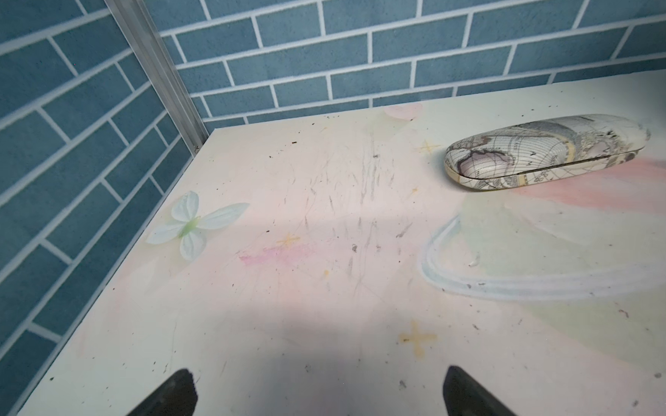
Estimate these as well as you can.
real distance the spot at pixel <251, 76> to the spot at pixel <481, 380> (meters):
0.443
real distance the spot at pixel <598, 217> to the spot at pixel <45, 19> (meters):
0.554
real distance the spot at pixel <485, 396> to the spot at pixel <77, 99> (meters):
0.437
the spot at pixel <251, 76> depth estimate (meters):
0.407
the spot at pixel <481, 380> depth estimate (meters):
0.151
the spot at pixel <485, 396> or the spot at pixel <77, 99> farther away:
spot at pixel <77, 99>
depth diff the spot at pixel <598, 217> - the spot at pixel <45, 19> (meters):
-0.044
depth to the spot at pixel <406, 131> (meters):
0.355
